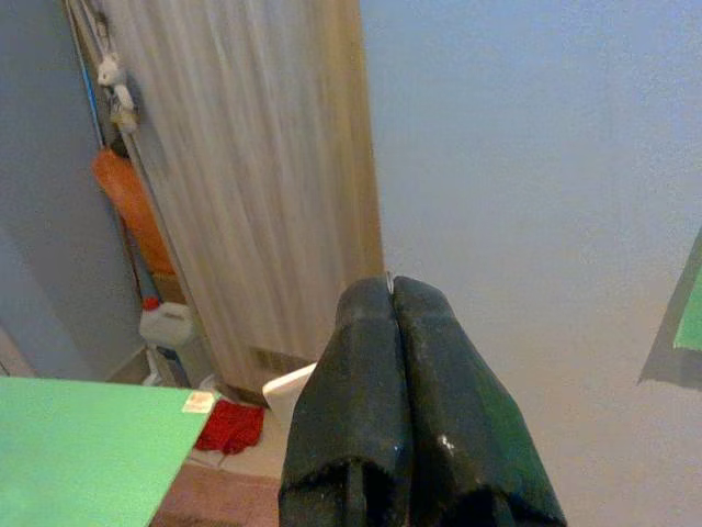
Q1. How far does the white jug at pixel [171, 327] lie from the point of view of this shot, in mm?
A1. 1027

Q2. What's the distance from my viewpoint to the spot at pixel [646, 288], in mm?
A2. 409

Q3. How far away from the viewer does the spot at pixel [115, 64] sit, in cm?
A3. 69.9

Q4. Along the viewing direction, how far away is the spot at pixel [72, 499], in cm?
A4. 35.3

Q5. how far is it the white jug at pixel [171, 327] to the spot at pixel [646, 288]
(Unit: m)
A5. 0.936

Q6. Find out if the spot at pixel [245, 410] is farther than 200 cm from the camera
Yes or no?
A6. no

